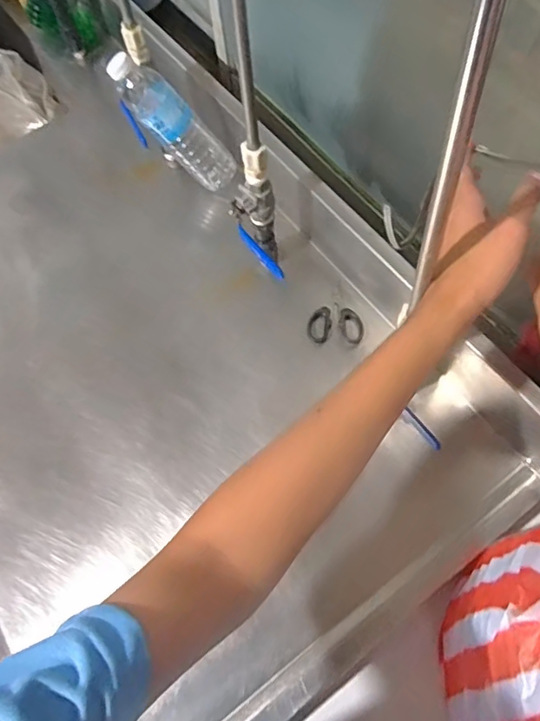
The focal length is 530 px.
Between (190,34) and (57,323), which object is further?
(190,34)

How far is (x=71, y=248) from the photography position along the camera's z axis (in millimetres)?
786

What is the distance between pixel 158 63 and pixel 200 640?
74.4 centimetres

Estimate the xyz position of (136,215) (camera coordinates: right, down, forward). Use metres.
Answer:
(-0.224, -0.243, 0.892)

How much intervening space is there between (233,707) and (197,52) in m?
1.078

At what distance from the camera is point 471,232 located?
0.387 m

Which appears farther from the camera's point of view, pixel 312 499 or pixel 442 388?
pixel 442 388

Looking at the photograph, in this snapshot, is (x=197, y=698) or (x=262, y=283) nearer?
(x=197, y=698)

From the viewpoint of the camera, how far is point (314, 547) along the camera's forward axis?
57.5 centimetres

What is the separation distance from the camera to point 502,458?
0.613 meters

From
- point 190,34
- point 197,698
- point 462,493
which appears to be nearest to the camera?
point 197,698

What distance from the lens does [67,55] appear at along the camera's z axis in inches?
37.86

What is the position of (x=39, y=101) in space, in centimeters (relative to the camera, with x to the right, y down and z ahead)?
(-48.5, -54.5, 111.5)

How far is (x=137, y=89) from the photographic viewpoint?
0.694m

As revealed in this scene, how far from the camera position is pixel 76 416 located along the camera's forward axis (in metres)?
0.678

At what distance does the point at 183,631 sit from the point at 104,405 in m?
0.396

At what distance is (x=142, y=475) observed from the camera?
2.101 ft

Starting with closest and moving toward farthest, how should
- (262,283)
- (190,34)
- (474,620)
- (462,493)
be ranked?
(474,620)
(462,493)
(262,283)
(190,34)

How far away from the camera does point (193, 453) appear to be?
66.0 cm

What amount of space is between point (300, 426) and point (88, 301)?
48.5cm

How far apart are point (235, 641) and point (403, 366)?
1.192 ft

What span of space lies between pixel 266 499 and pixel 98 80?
89.6 cm

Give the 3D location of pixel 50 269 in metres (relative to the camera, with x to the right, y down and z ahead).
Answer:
(-0.324, -0.134, 0.784)
